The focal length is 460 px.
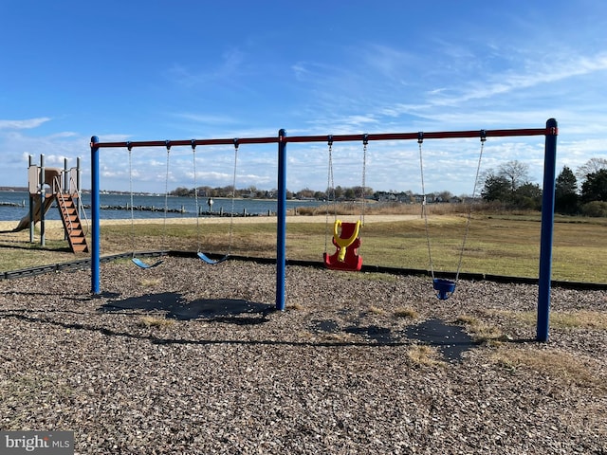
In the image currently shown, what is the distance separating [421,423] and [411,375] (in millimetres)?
1042

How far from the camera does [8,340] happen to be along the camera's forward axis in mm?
5238

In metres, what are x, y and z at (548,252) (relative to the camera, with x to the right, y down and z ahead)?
(3.07, 0.32, 5.80)

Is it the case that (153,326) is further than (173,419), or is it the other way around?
(153,326)

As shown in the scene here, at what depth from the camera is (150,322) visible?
6.05 meters

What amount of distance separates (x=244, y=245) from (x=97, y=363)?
11.7 m

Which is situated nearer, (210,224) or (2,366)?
(2,366)

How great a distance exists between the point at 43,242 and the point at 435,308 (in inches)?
478

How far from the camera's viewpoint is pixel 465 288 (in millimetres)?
9156

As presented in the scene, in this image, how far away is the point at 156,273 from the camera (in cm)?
997

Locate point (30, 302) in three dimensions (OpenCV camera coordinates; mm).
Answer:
(-4132, 1142, 7004)

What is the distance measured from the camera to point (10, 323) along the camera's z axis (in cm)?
593

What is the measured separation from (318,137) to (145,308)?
12.1 feet

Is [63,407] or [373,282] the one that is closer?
[63,407]

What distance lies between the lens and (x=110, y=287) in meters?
8.34

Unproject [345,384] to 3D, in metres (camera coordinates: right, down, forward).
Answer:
(0.39, 1.46, 4.30)

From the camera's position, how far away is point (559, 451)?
3.20 meters

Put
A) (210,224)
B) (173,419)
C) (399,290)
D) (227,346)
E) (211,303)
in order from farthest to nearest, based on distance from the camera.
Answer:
1. (210,224)
2. (399,290)
3. (211,303)
4. (227,346)
5. (173,419)

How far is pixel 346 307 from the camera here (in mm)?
7418

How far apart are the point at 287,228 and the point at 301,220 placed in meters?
7.91

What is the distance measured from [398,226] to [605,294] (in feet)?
68.8

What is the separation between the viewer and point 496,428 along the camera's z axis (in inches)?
137

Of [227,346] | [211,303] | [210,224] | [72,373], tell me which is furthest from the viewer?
[210,224]
